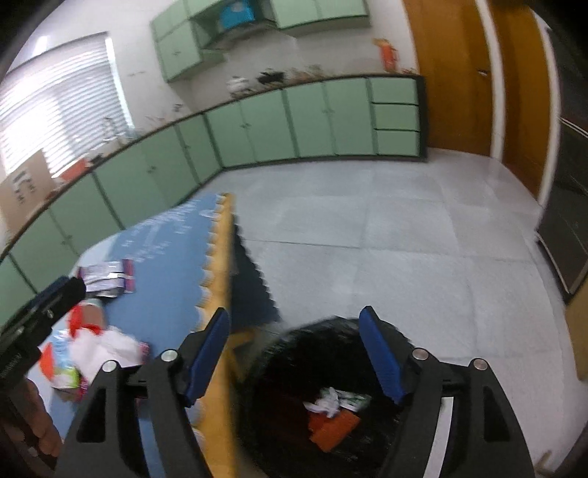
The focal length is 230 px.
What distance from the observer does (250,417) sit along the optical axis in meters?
0.32

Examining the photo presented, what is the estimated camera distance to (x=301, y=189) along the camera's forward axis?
1601mm

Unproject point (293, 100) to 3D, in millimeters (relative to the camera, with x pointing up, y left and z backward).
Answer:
(1300, 12, -1641)

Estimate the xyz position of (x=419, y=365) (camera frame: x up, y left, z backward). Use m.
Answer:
(-0.041, -0.044, -0.063)

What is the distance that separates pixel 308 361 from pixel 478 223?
1191 millimetres

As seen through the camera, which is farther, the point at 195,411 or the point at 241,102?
the point at 241,102

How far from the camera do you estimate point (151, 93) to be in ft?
5.67

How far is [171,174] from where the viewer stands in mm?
1742

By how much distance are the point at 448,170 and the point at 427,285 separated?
127.5 cm

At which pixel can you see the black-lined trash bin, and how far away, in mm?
(294, 405), 437 mm

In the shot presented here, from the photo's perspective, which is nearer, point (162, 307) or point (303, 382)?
point (162, 307)

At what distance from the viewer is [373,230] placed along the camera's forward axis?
3.559 feet

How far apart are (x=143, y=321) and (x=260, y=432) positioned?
317mm

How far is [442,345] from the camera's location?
574 millimetres

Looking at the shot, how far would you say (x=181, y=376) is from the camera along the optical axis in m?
0.06

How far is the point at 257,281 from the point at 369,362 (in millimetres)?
428

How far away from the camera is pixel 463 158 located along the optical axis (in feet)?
5.29

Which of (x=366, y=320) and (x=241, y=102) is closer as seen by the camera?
(x=366, y=320)
